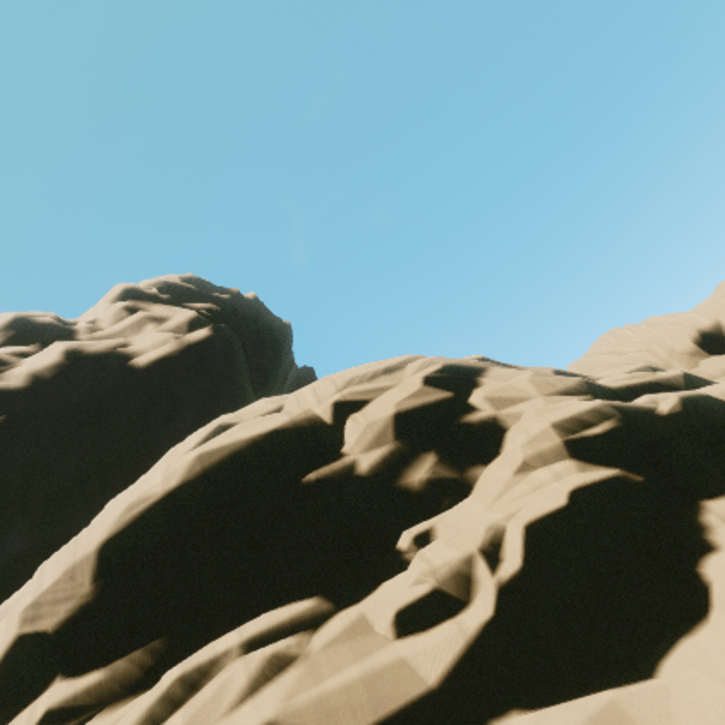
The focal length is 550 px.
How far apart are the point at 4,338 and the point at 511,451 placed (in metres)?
33.6

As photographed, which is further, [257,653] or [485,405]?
[485,405]

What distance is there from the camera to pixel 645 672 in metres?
9.01

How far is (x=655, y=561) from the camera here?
33.8ft

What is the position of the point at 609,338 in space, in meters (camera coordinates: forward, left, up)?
(32.64, -15.05, 1.54)

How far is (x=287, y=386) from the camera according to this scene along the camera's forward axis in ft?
196

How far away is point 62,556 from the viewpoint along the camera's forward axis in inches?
479

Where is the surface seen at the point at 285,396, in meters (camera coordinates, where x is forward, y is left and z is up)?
(17.68, 2.40, -1.00)

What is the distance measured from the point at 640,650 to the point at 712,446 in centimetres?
486

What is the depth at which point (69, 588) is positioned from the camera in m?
11.5

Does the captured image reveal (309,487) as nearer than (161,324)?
Yes

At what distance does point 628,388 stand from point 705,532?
567 centimetres

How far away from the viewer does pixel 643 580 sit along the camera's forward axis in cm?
1019

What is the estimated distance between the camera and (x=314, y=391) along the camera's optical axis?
16066 millimetres

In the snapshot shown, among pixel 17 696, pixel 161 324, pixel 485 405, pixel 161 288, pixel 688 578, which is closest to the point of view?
pixel 688 578

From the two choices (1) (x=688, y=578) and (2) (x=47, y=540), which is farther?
(2) (x=47, y=540)

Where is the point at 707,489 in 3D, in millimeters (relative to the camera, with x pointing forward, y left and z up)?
(11172, -7059, -2557)

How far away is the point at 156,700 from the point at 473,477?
7.26m

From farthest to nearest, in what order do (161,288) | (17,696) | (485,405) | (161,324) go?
(161,288)
(161,324)
(485,405)
(17,696)

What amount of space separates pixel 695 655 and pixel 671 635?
541mm

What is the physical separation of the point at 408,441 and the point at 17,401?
2302cm

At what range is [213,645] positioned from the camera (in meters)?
10.2

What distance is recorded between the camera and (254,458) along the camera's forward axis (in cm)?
1356
